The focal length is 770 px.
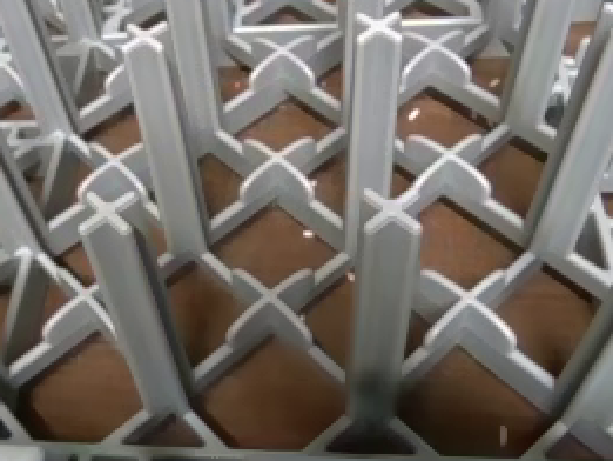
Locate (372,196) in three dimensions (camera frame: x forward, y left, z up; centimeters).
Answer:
(14.4, -1.1, 0.6)

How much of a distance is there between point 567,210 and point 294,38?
126 millimetres

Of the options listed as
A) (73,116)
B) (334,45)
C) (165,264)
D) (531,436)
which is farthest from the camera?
(334,45)

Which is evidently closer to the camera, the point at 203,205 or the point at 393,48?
the point at 393,48

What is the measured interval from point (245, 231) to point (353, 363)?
0.085 m

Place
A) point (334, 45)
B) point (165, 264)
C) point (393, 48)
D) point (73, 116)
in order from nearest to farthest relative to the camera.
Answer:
point (393, 48) < point (165, 264) < point (73, 116) < point (334, 45)

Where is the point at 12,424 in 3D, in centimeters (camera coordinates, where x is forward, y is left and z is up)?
(19.4, 7.9, -5.2)

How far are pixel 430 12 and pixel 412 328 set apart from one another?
0.144m

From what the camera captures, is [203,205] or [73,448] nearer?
[73,448]

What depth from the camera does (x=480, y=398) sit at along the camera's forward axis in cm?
21.1

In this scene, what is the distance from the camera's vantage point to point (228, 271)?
224mm

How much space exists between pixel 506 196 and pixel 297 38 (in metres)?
0.098

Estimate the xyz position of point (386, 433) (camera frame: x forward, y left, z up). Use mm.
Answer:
(195, -19, -51)

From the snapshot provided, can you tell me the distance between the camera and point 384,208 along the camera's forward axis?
0.459 ft

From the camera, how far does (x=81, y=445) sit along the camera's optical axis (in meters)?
0.192

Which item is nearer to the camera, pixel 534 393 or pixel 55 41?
pixel 534 393

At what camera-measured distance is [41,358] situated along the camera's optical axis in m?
0.210

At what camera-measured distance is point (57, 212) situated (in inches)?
9.75

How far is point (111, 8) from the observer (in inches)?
12.27

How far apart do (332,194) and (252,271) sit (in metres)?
0.038

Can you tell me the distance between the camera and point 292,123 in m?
0.278

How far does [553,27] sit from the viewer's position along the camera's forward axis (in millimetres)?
233

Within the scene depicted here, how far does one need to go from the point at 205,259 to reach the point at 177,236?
0.037 feet
